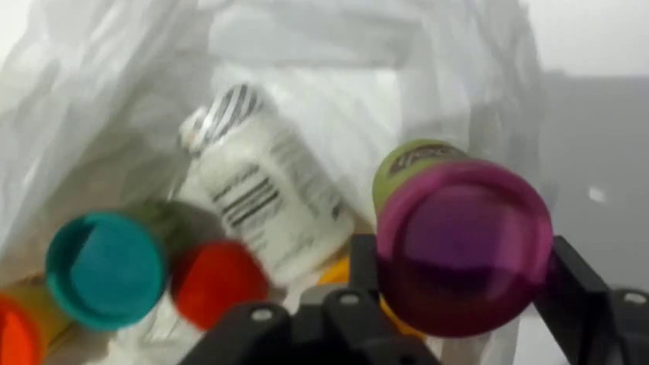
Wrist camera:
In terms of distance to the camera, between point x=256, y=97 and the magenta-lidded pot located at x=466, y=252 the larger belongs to point x=256, y=97.
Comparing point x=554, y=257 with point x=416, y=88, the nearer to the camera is point x=554, y=257.
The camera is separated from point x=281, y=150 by 24.5 centimetres.
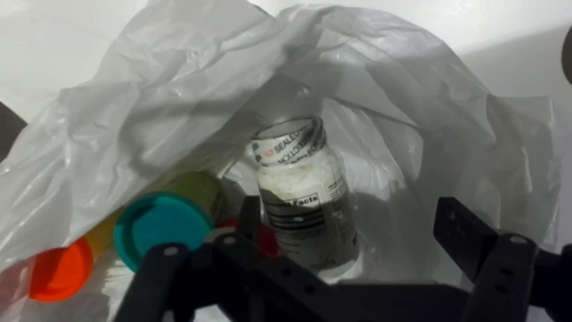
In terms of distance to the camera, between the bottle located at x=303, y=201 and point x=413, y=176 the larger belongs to point x=413, y=176.
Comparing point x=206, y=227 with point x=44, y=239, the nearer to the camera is point x=44, y=239.
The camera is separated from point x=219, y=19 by 14.3 centimetres.
